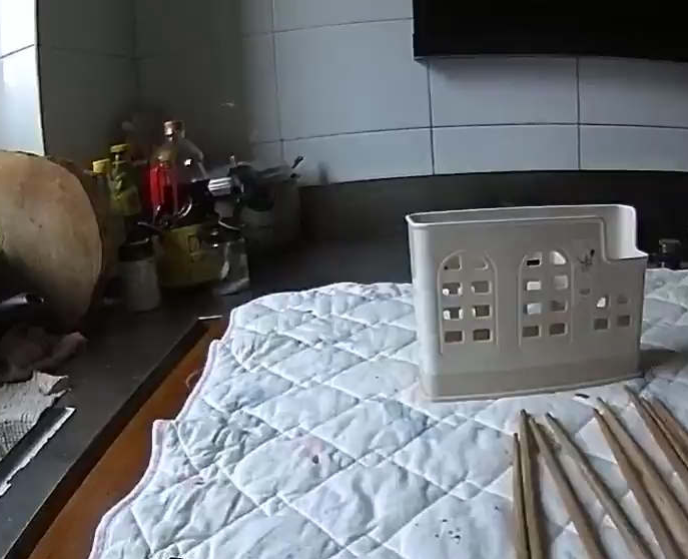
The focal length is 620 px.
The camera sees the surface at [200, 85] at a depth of 135.2 cm.
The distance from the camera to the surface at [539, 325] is 46.7 cm.
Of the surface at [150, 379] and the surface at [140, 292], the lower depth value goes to the surface at [150, 379].
